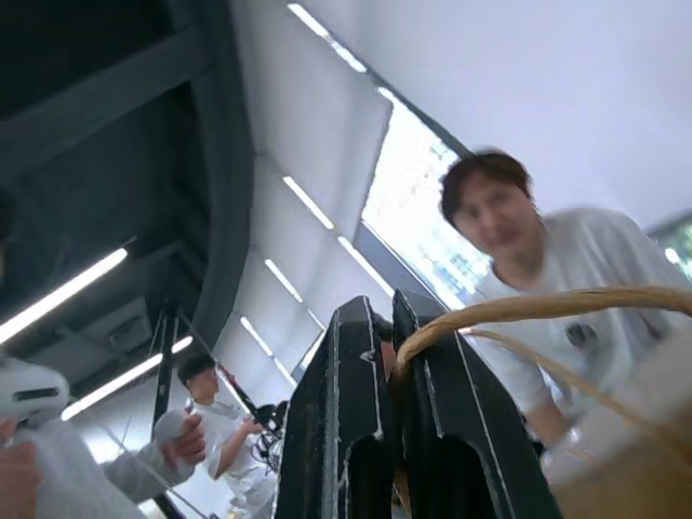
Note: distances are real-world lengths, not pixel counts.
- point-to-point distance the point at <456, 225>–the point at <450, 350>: 85.9 cm
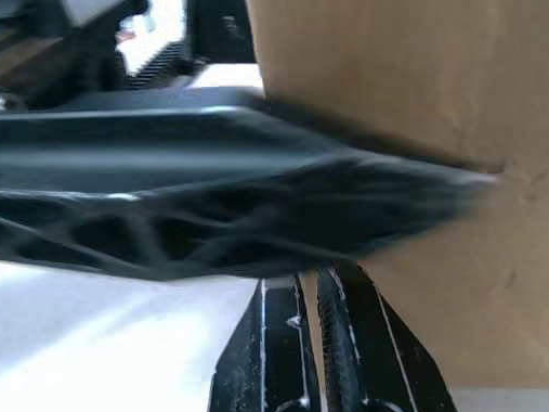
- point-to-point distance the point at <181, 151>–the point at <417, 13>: 3.9 cm
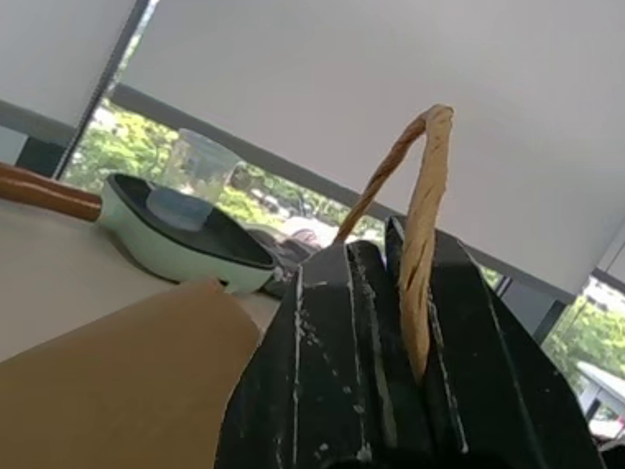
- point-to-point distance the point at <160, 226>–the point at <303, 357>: 63.7 cm
